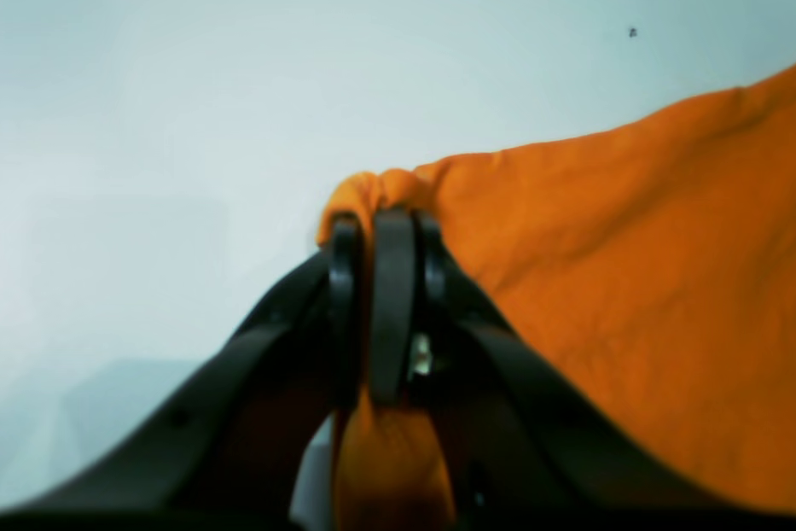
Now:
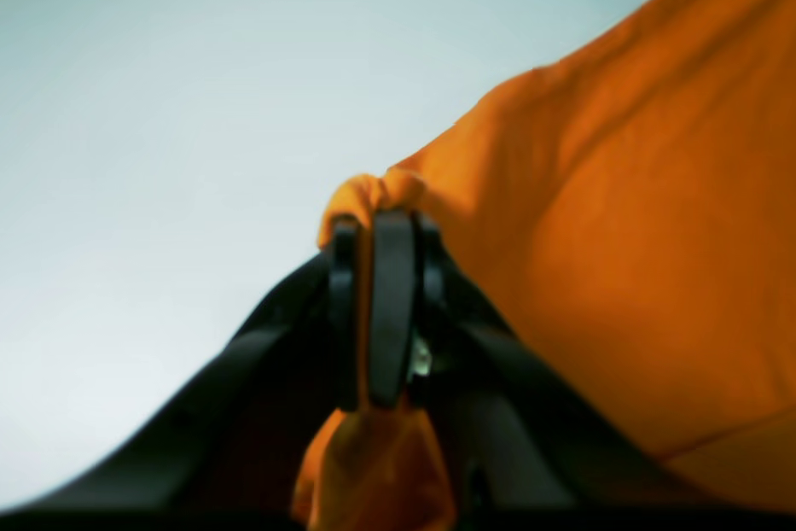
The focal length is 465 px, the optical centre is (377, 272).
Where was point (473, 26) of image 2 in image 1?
out of view
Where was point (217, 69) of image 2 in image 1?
out of view
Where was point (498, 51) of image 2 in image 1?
out of view
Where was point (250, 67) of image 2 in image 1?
out of view
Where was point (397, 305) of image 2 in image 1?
moved
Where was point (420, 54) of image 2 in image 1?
out of view
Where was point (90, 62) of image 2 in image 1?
out of view
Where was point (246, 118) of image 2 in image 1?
out of view
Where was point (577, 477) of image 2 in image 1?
on the gripper
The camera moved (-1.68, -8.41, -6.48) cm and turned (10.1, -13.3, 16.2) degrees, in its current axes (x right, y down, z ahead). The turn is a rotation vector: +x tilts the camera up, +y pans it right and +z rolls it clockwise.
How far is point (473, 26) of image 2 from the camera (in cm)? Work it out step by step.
Same point in image 1: out of view, so can't triangulate
Depth by eye ≈ 22.3 cm
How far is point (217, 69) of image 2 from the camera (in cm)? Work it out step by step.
Same point in image 1: out of view, so can't triangulate
Depth by eye ≈ 22.6 cm
